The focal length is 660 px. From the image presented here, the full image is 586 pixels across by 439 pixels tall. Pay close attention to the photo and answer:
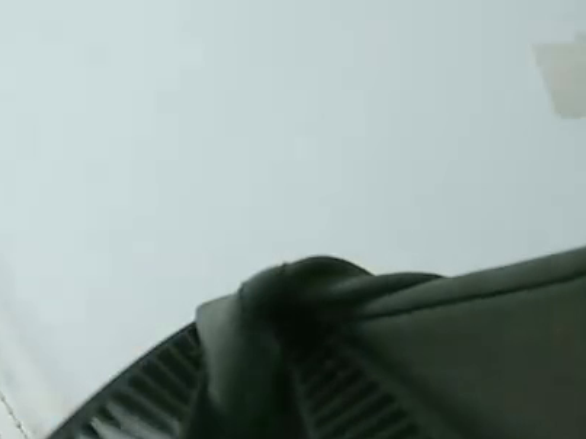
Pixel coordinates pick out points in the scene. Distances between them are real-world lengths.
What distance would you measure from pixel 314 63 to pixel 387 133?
8.9cm

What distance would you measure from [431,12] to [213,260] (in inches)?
11.48

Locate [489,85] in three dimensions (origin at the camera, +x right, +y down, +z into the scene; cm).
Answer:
(17.2, -11.8, 57.6)

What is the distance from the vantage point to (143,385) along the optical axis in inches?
4.10

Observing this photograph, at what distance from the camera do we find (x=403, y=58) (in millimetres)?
573

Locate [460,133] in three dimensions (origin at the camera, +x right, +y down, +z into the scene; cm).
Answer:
(14.8, -7.7, 57.9)

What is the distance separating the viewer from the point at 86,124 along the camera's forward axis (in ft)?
1.903

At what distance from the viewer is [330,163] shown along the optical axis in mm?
583

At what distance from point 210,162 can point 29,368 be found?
0.251m

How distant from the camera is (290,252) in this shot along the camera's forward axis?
23.31 inches

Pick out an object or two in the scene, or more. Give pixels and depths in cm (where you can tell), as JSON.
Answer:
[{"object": "pale wall", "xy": [265, 34], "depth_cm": 57.3}, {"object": "shirt", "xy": [527, 367]}]

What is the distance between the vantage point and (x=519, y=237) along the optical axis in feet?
1.955

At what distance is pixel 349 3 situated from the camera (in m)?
0.569

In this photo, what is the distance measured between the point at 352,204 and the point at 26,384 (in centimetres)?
34.0

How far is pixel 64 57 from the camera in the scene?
574 mm
